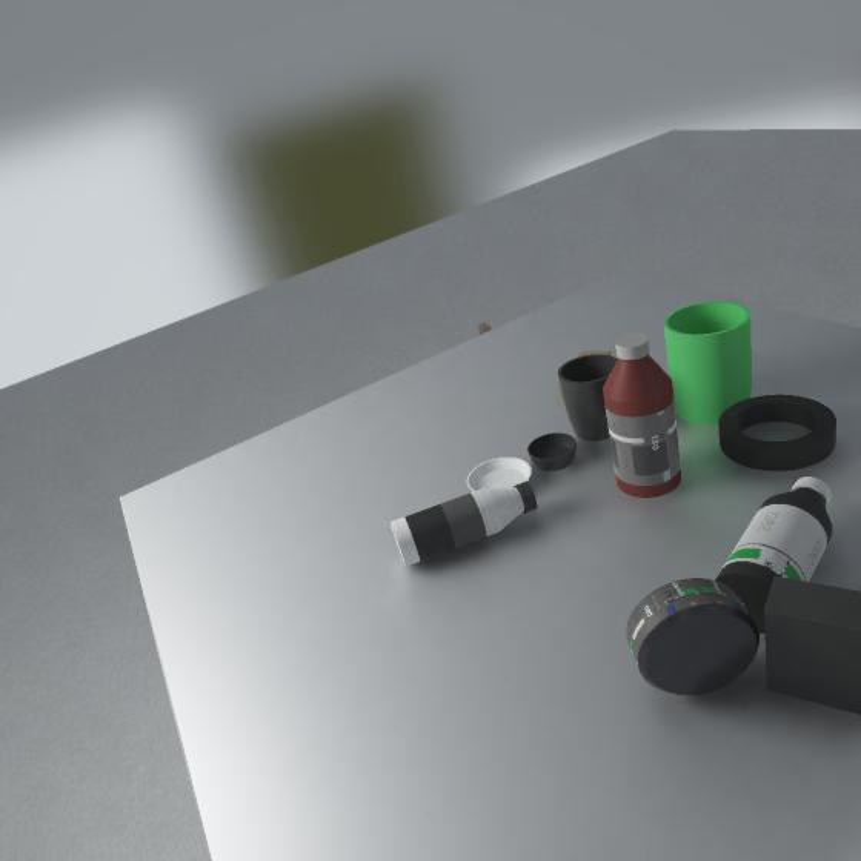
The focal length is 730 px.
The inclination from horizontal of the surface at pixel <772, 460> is 90 degrees.
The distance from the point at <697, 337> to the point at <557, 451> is 194 mm.
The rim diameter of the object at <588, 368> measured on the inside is 62 mm.
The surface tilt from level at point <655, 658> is 90 degrees.
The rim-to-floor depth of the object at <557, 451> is 15 mm.
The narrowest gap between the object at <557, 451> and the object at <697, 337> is 127 mm.
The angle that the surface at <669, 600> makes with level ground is 17 degrees.
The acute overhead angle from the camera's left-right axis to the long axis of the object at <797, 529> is 50 degrees.
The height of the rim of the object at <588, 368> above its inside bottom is 78 mm.
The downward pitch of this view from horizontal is 29 degrees.
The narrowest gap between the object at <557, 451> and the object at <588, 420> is 18 mm.
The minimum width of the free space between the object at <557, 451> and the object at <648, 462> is 53 mm.
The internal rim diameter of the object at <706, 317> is 81 mm.
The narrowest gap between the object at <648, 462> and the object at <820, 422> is 52 mm.
